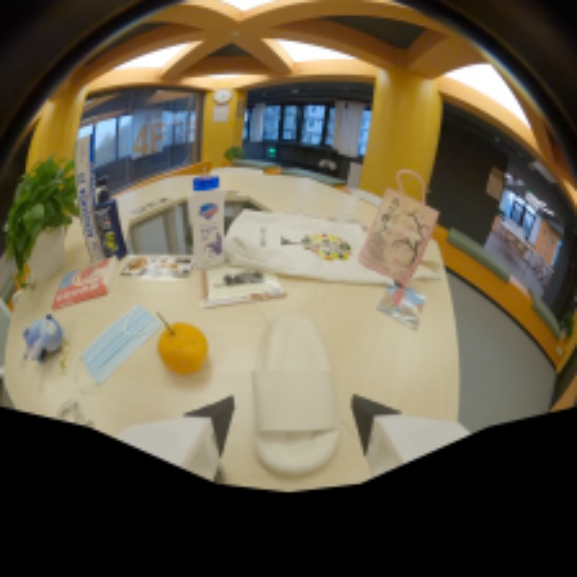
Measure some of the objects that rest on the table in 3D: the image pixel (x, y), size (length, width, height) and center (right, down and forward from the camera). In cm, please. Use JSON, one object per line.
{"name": "white slide slipper", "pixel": [294, 395], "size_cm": [23.8, 10.1, 4.9], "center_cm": [0.7, 12.1, 27.2]}
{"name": "orange fruit", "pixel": [184, 349], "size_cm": [5.9, 5.8, 6.4], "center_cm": [-13.9, 9.0, 27.4]}

